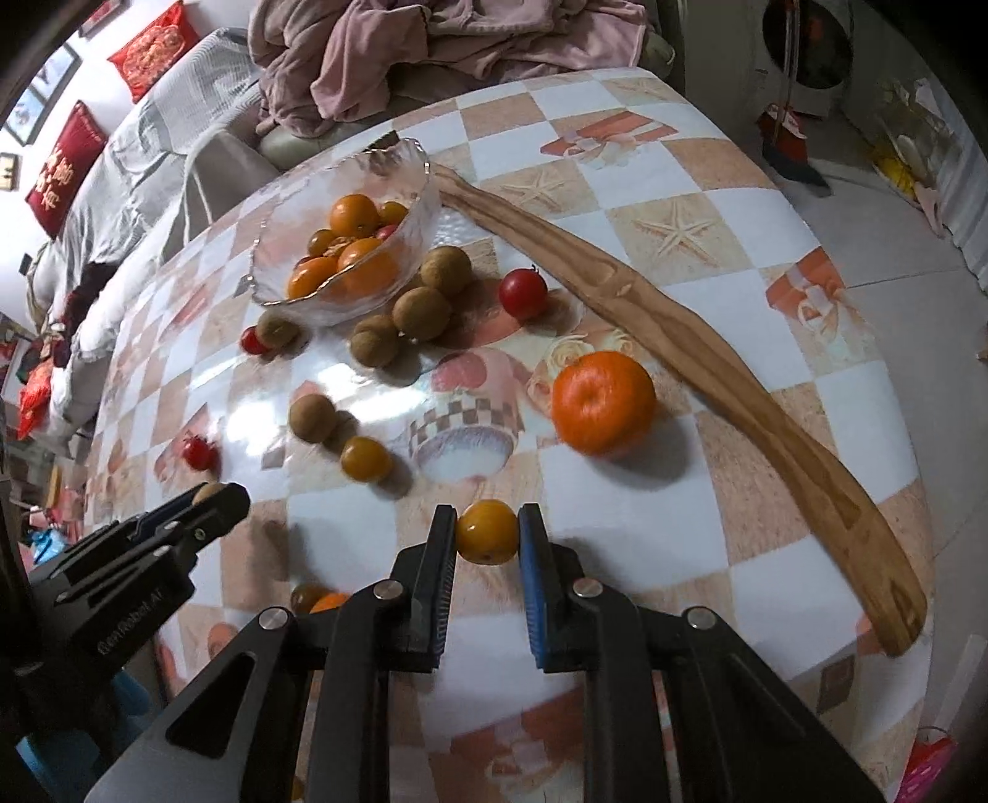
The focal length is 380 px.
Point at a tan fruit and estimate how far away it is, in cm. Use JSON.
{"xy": [423, 311], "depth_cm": 16.8}
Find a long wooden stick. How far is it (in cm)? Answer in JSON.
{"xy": [766, 422], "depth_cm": 11.7}
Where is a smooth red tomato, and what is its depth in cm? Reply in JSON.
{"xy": [523, 294], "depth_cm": 15.8}
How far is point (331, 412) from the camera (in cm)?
17.4
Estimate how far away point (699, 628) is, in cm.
5.8
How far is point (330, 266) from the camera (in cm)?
18.6
